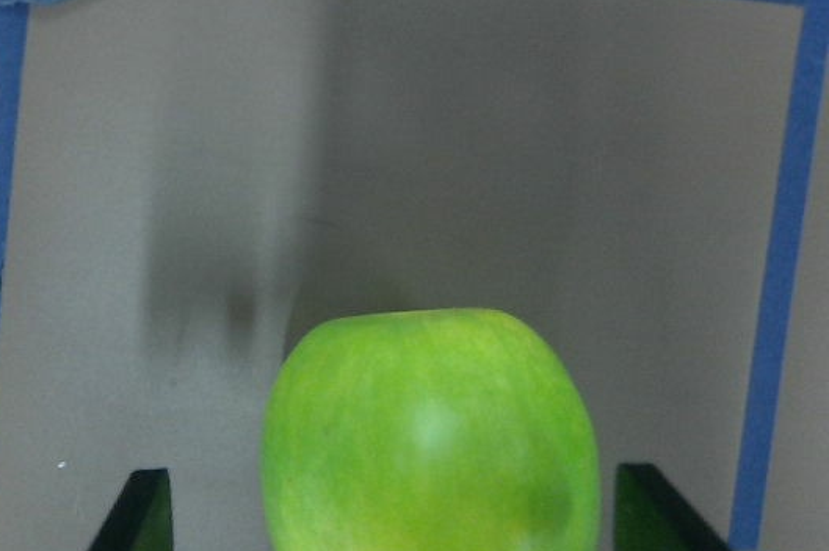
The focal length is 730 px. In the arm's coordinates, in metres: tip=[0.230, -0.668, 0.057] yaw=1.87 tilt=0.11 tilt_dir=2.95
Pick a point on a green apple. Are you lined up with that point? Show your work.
Green apple: pixel (430, 465)
Where the gripper would land: (388, 482)
Gap right in the picture ≈ 0.006 m
Gap up in the picture ≈ 0.009 m
Picture right, in the arm's axes = (cos(yaw), sin(yaw)) = (cos(1.87), sin(1.87)) = (-0.295, 0.956)
Picture up, in the arm's axes = (-sin(yaw), cos(yaw)) = (-0.956, -0.295)
Move = gap right * picture right + gap up * picture up = 0.006 * (-0.295, 0.956) + 0.009 * (-0.956, -0.295) = (-0.010, 0.003) m
Goal = tip + move = (0.230, -0.668) + (-0.010, 0.003) = (0.220, -0.665) m
Length of the move = sqrt((-0.010)^2 + 0.003^2) = 0.010 m
Lined up (within 0.02 m)? 0.010 < 0.02, so yes
